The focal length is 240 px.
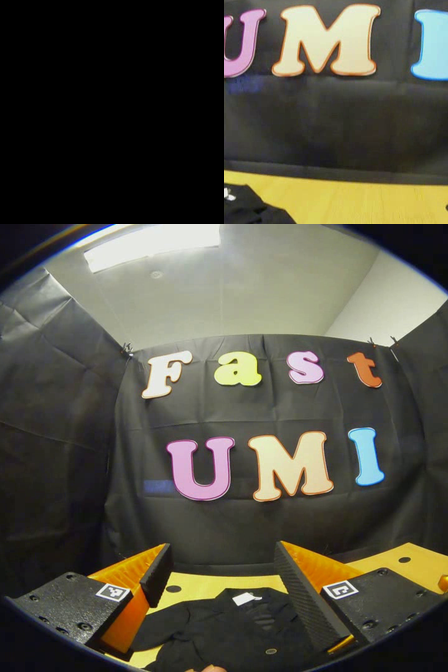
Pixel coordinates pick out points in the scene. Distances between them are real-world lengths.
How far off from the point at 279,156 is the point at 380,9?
697mm

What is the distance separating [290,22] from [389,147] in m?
0.638

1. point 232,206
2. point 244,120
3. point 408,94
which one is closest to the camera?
point 232,206

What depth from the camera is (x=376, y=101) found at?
0.801 metres

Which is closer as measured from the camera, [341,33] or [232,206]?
[232,206]

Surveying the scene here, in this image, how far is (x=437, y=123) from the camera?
771mm

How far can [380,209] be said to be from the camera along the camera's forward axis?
477 mm

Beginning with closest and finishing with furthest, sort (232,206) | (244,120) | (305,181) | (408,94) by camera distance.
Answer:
1. (232,206)
2. (305,181)
3. (408,94)
4. (244,120)

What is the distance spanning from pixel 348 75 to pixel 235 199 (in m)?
0.548

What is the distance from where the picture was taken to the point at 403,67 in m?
0.778

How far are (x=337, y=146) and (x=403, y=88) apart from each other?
320 millimetres

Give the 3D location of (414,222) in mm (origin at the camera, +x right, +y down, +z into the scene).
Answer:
(151, 247, 416)

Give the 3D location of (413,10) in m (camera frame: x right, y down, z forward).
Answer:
(0.236, -0.422, 0.762)

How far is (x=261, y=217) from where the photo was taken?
43.8cm

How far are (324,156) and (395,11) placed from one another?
2.071 feet

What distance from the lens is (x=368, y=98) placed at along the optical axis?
2.641 feet

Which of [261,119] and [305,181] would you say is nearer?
[305,181]

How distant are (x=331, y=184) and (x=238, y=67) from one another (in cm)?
62.4

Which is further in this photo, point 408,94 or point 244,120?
point 244,120

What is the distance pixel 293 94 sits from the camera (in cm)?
85.0

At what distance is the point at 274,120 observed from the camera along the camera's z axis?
86.9 cm

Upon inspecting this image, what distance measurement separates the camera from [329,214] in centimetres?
46.6

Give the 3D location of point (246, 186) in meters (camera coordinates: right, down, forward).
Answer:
(-0.251, 0.209, 0.597)
